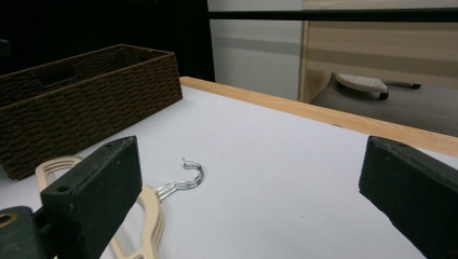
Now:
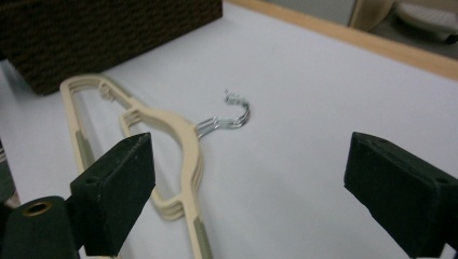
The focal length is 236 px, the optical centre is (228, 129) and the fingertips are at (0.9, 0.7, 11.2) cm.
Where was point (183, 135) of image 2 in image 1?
[145, 198]
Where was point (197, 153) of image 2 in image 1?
[157, 212]
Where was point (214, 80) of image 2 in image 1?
[174, 150]
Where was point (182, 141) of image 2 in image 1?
[144, 203]
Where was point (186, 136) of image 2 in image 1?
[148, 199]
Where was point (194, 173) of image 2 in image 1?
[155, 229]
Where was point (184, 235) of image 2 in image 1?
out of view
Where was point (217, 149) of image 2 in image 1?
[176, 208]
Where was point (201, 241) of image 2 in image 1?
out of view
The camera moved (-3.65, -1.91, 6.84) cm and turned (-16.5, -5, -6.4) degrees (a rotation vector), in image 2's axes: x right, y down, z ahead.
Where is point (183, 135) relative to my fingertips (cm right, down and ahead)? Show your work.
Same point in image 1: (145, 198)
Lens distortion: small
Without the rotation = (145, 198) rotated by (16.5, 5, 6.4) degrees = (167, 120)
Shift in x = 167 - 183 = -16 px
Pixels from centre = 167 - 228 = -61 px
Depth = (focal length · move right - pixels from centre · move ahead) / shift = (236 · (-3.65) - (-61) · 6.84) / (-16) = (-861.4 - (-417.24)) / (-16) = -444.16 / (-16) = 27.8 cm
Right of the camera = (x - centre x) · depth / focal length = (183 - 228) · 27.8 / 236 = -5.3 cm
Down from the camera = (y - centre y) · depth / focal length = (135 - 129) · 27.8 / 236 = 0.7 cm
Offset = (right, down, depth) - fingertips = (-5.3, 0.7, 27.8) - (0.9, 0.7, 11.2) = (-6.2, 0.0, 16.6) cm
Is that point where the fingertips would close? no
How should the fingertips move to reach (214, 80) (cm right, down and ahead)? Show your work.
Same point in image 1: (174, 150)
Lens distortion: small
Without the rotation = (174, 150) rotated by (16.5, 5, 6.4) degrees = (196, 77)
Shift in x = 196 - 214 = -18 px
Pixels from centre = 196 - 228 = -32 px
Depth = (focal length · move right - pixels from centre · move ahead) / shift = (236 · (-3.65) - (-32) · 6.84) / (-18) = (-861.4 - (-218.88)) / (-18) = -642.52 / (-18) = 35.7 cm
Right of the camera = (x - centre x) · depth / focal length = (214 - 228) · 35.7 / 236 = -2.1 cm
Down from the camera = (y - centre y) · depth / focal length = (80 - 129) · 35.7 / 236 = -7.4 cm
Offset = (right, down, depth) - fingertips = (-2.1, -7.4, 35.7) - (0.9, 0.7, 11.2) = (-3.0, -8.1, 24.5) cm
Is that point where the fingertips would close? no
